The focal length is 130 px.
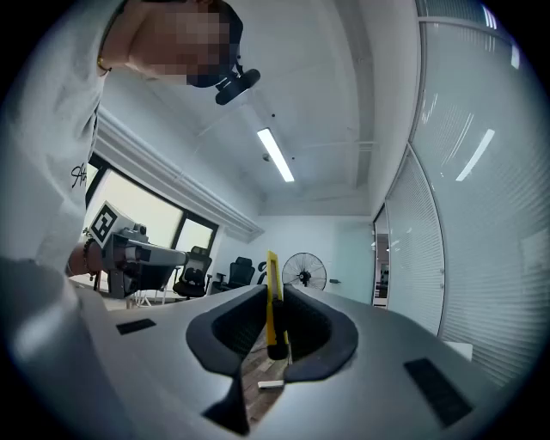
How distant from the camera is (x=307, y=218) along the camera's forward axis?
3.309 m

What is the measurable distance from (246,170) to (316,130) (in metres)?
2.031

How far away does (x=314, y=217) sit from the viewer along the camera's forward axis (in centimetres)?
322.4

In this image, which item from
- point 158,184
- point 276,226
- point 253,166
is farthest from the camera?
point 276,226

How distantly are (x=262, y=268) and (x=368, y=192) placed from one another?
3.084 meters

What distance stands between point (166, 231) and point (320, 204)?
142.28 inches

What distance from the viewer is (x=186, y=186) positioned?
1910mm

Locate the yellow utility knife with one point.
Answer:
[270,270]

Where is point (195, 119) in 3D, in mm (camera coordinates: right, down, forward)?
(-1592, -2026, 1953)

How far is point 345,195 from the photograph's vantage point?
3141mm

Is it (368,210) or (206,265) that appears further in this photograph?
(368,210)

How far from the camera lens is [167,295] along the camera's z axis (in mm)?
1794

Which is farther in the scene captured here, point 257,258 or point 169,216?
point 257,258

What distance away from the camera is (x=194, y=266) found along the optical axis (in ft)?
7.041

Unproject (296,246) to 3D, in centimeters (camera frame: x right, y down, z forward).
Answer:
(51.8, 62.0, 311.3)

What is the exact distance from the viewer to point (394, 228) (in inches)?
54.28

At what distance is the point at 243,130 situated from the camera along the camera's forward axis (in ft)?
7.357

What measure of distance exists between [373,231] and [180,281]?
397.7 cm
